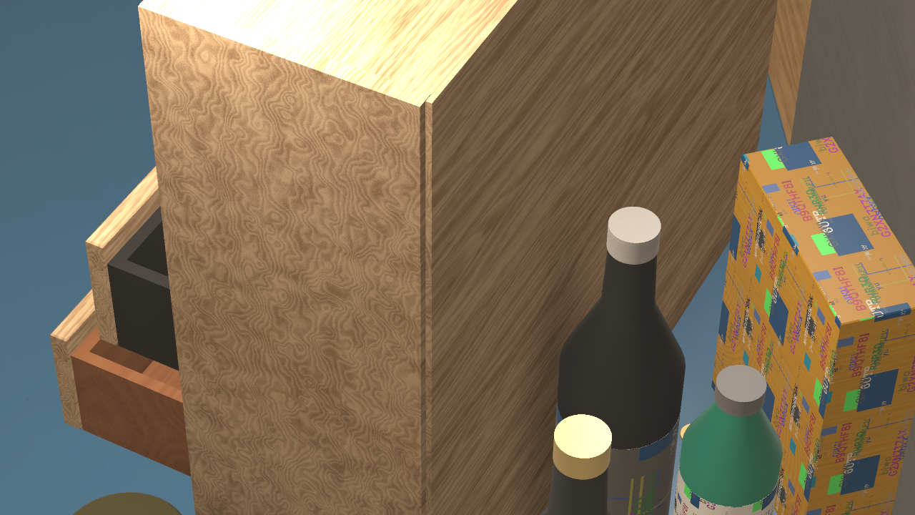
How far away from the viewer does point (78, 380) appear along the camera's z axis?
1407 mm

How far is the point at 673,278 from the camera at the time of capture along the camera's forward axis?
160.7 cm

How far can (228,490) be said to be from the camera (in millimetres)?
1369

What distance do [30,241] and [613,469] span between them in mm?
546

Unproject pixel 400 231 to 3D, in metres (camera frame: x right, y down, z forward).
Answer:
(-0.028, -0.013, 1.140)

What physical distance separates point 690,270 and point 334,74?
0.602 metres

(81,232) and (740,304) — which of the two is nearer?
(740,304)

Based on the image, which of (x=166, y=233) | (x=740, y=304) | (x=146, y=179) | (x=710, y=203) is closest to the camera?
(x=166, y=233)

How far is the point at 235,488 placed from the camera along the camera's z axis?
1.364 m

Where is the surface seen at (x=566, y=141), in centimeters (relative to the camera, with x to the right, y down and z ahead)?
(6.1, -6.5, 128.2)

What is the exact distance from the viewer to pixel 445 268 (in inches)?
46.21

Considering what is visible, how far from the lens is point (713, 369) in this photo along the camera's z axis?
1604mm

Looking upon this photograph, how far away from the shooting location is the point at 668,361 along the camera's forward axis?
135.5cm

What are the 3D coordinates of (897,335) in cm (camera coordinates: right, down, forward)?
(26.5, 4.7, 137.8)

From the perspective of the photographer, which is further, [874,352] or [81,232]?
[81,232]

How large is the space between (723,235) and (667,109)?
0.271m

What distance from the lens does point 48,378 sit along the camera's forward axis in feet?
5.306

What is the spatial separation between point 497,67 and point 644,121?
28.3cm

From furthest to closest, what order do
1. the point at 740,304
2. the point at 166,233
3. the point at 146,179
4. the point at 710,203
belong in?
the point at 710,203
the point at 740,304
the point at 146,179
the point at 166,233

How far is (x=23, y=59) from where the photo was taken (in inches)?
73.51

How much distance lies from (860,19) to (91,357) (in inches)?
50.22

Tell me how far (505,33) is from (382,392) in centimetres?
21.7
